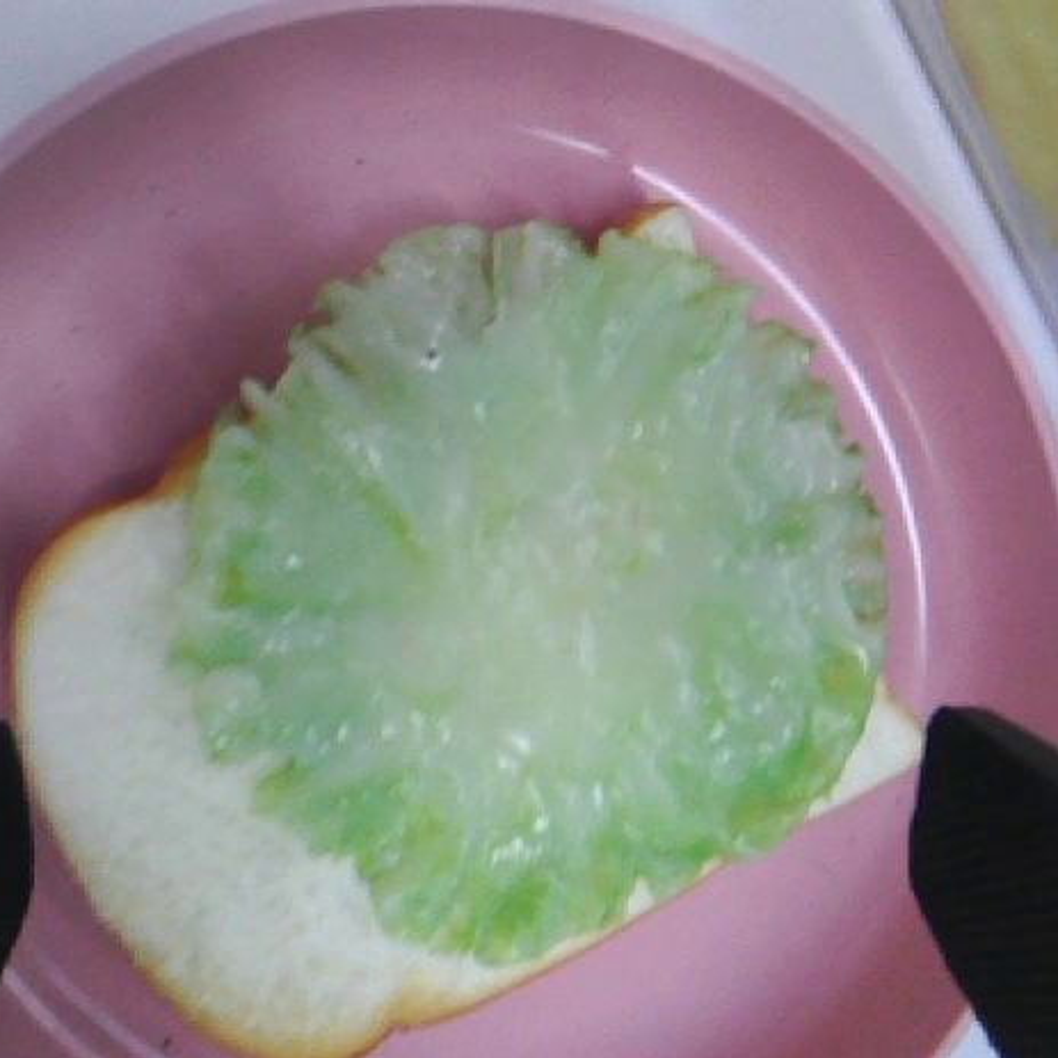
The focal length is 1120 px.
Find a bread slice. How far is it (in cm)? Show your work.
Location: (250, 926)
Opposite edges: (41, 558), (438, 1016)
Size in the image = sqrt((438 - 41)^2 + (1016 - 558)^2) = 606 px
Physical size ≈ 9.4 cm
Depth = focal length * physical size / size in the image = 1120 * 9.4 / 606 = 17.4 cm
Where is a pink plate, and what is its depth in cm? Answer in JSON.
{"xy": [76, 307], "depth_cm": 17.7}
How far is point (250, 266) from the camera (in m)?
0.19
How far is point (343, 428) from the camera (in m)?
0.17
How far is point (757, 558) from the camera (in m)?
0.19
